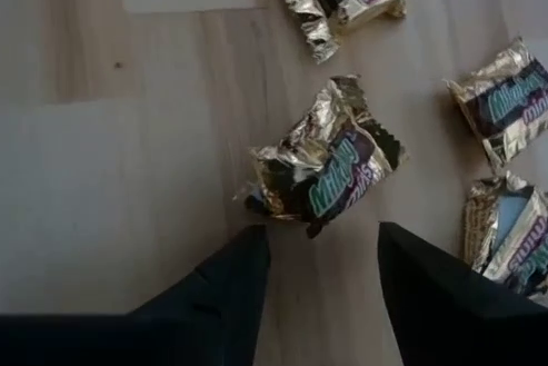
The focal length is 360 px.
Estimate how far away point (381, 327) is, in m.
0.114
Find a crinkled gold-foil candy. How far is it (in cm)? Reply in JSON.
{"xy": [509, 99], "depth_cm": 11.9}
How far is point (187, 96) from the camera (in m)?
0.110
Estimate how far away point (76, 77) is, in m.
0.104
